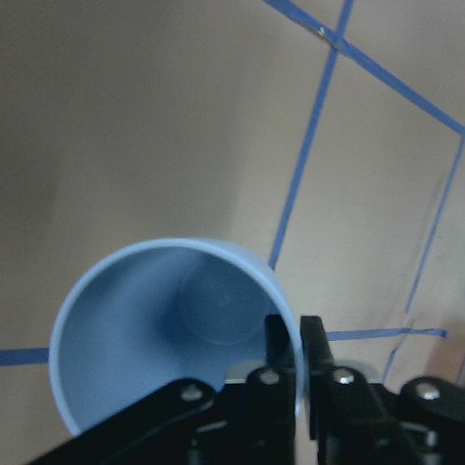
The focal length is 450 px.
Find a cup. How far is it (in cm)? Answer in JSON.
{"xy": [167, 310], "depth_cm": 22.0}
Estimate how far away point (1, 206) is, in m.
0.220
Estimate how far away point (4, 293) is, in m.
0.234
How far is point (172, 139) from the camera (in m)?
0.270
